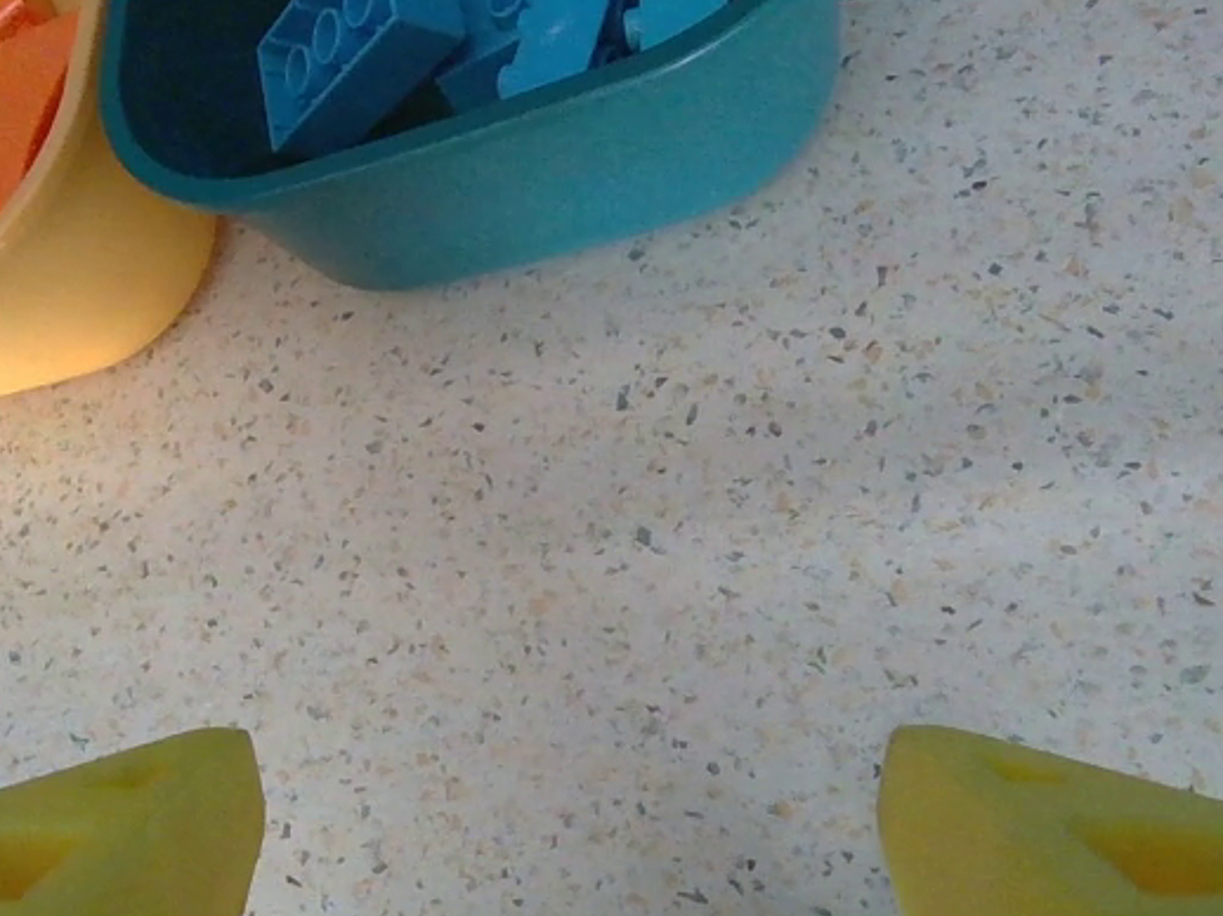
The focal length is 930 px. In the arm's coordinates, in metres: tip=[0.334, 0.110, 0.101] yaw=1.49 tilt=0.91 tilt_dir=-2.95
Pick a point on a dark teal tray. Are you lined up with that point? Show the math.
Dark teal tray: at (626, 149)
Going straight down, the gripper lands at: (729, 795)
Offset right in the image ≈ -0.001 m
Offset up in the image ≈ 0.111 m
Image right, in the arm's axes = (cos(yaw), sin(yaw)) = (cos(1.49), sin(1.49)) = (0.081, 0.997)
Image up, in the arm's axes = (-sin(yaw), cos(yaw)) = (-0.997, 0.081)
Move = offset right × image right + offset up × image up = -0.001 × (0.081, 0.997) + 0.111 × (-0.997, 0.081) = (-0.111, 0.008) m
Target = tip + move = (0.334, 0.110) + (-0.111, 0.008) = (0.223, 0.118) m
Distance to move = √((-0.111)² + 0.008²) = 0.111 m
Lined up (within 0.02 m)? 0.111 ≥ 0.02, so no
